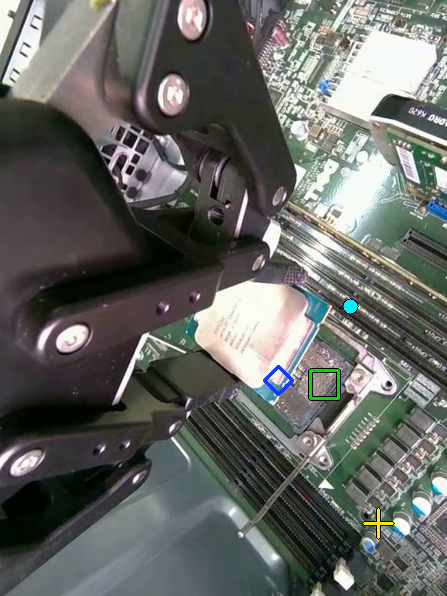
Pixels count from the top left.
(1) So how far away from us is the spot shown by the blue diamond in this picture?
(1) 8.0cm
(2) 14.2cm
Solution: 2
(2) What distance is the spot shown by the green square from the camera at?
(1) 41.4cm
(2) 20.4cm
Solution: 2
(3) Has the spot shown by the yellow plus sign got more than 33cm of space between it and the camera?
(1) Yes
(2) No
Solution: 2
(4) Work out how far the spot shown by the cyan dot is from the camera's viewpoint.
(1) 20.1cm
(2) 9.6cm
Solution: 1
